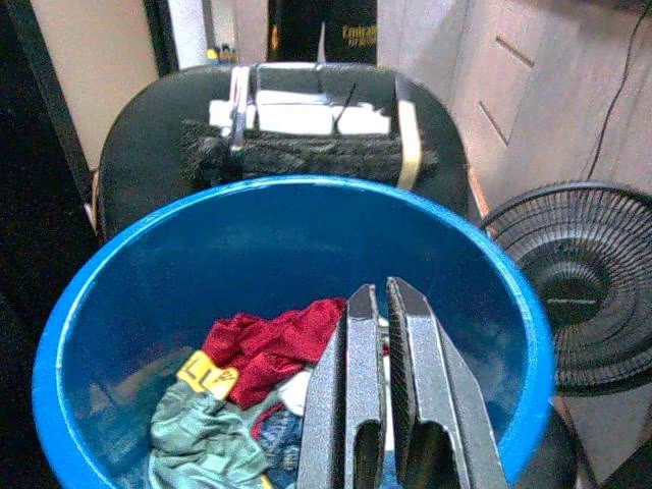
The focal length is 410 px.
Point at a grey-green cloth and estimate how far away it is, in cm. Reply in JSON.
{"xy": [205, 445], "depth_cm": 33.0}
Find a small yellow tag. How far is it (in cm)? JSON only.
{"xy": [200, 372], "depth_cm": 38.5}
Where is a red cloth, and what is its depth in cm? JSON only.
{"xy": [268, 351], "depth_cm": 40.0}
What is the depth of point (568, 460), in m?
0.80
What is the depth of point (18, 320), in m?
0.32
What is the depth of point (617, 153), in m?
0.74
